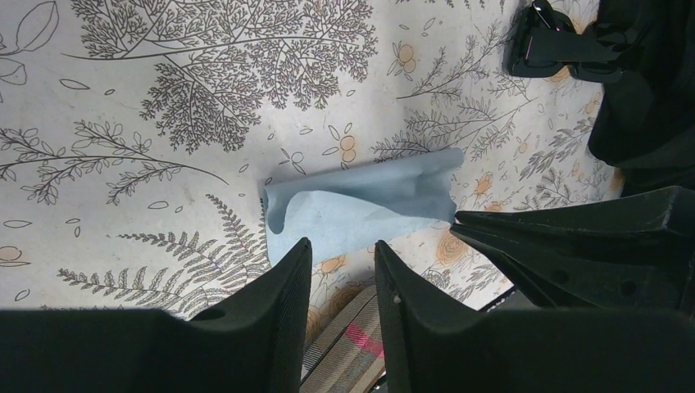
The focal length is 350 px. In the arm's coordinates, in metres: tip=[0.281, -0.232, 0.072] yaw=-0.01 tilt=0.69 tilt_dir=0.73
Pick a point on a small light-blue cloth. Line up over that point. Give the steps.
Small light-blue cloth: at (358, 206)
Where the gripper would land: (292, 198)
Offset right in the image ≈ 0.043 m
Offset up in the image ≈ -0.016 m
Image right, in the arm's axes = (cos(yaw), sin(yaw)) = (cos(-0.01), sin(-0.01)) = (1.000, -0.010)
Image up, in the arm's axes = (-sin(yaw), cos(yaw)) = (0.010, 1.000)
Move = offset right × image right + offset up × image up = 0.043 × (1.000, -0.010) + (-0.016) × (0.010, 1.000) = (0.043, -0.016) m
New position = tip + move = (0.281, -0.232) + (0.043, -0.016) = (0.324, -0.248) m
Distance to move = √(0.043² + (-0.016)²) = 0.046 m
Already lined up (within 0.02 m)? 0.046 ≥ 0.02, so no
